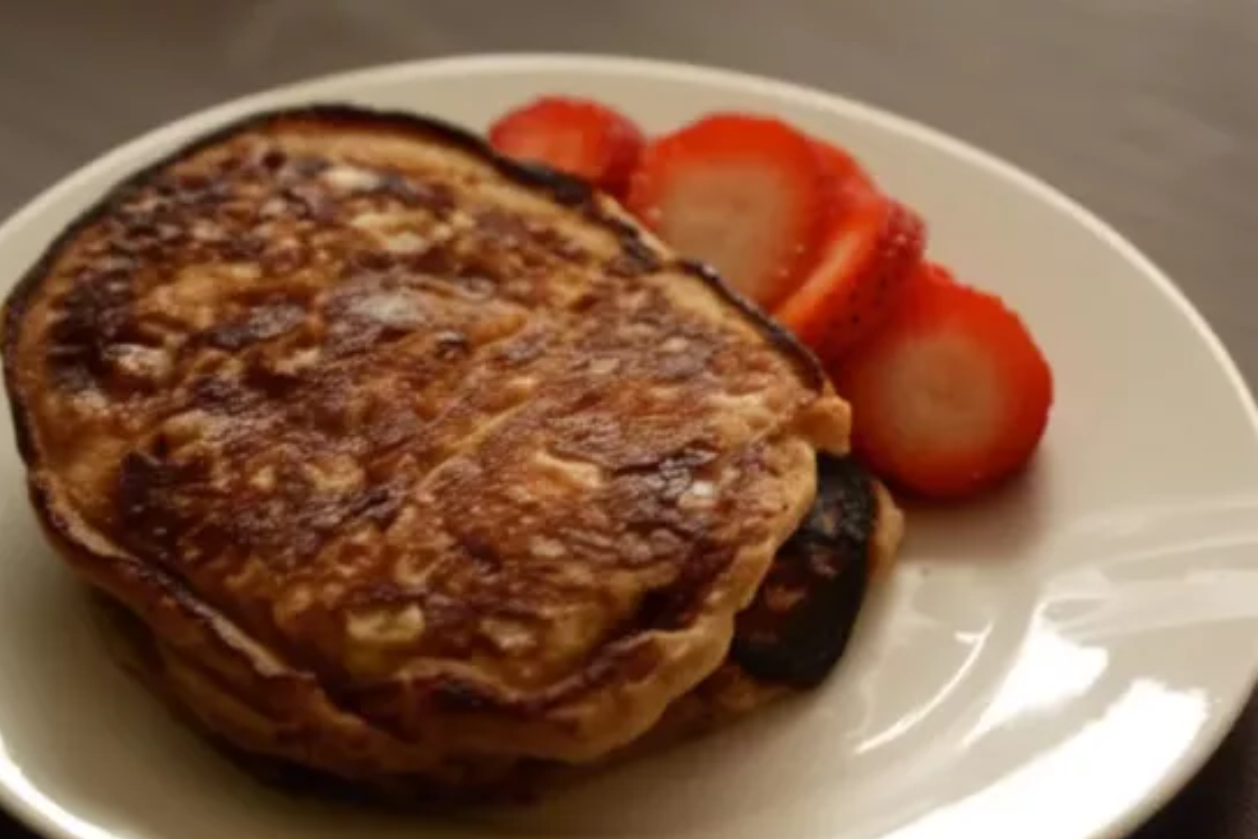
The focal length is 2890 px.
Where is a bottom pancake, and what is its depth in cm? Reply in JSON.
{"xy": [741, 685], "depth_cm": 39.5}
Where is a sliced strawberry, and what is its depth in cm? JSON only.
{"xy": [946, 389], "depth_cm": 43.9}
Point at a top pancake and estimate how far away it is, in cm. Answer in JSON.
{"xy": [408, 433], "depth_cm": 39.9}
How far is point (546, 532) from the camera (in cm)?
38.3
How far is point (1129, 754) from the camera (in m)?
0.39
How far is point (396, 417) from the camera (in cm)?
40.1
